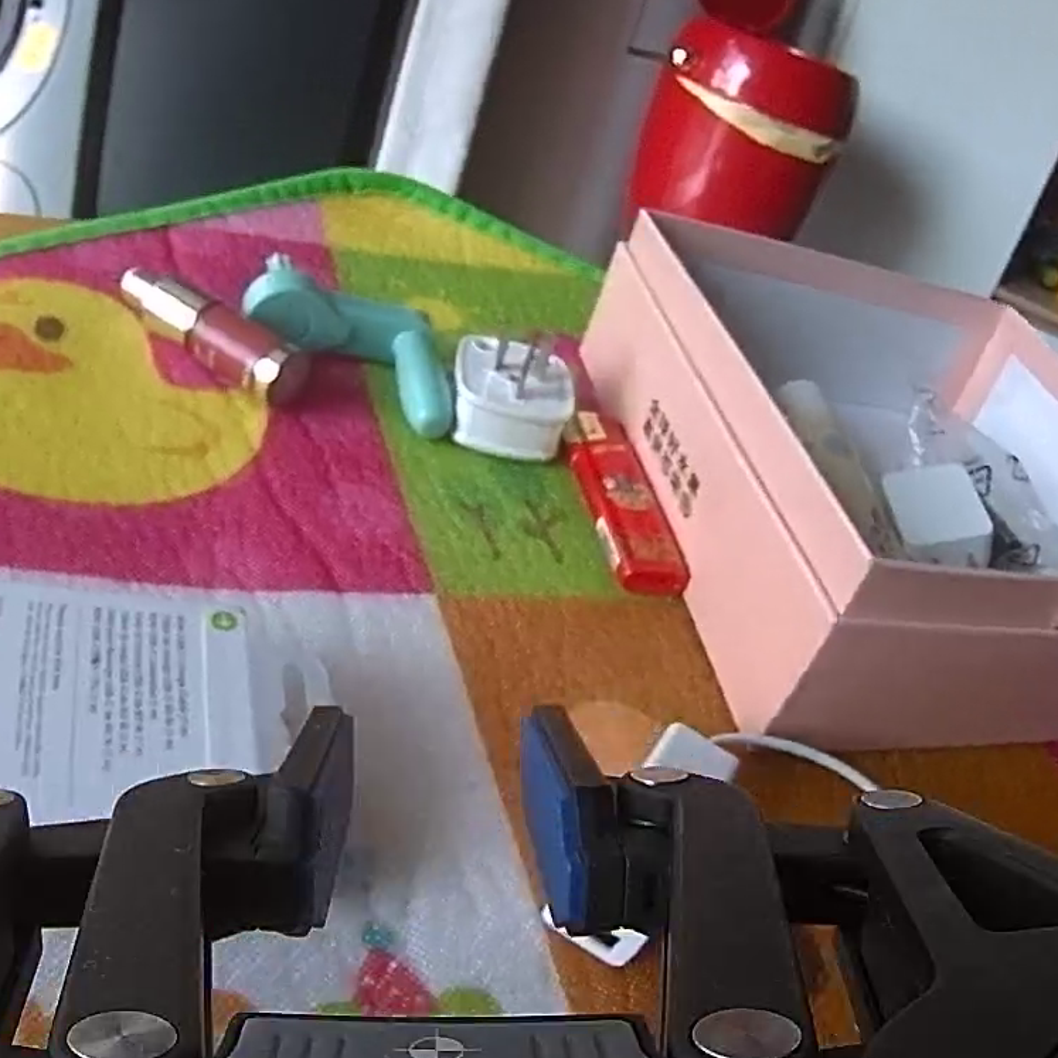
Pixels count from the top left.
Query: When pixel columns are numbered from the right, which object has the smaller column index, the white package or the red lighter?
A. the white package B. the red lighter
Result: B.
Query: If the photo were rotated 180 degrees, which side of the white package would the white plug be on, left or right?
A. right B. left
Result: B.
Query: Trimming the image upward from its lower edge, which of the white package or the white plug is the first to be trimmed off?
A. the white plug B. the white package
Result: B.
Query: Would the white package need a longer hook than the white plug to pull it in to the camera?
A. no B. yes
Result: A.
Query: A robot must reject the incorrect claim about distance to the camera. Which does it reject: the white plug is nearer or the white package is nearer?
A. the white plug is nearer B. the white package is nearer
Result: A.
Query: If a horizontal line swept up the image from its bottom edge, which would it touch first, the white plug or the white package?
A. the white package B. the white plug
Result: A.
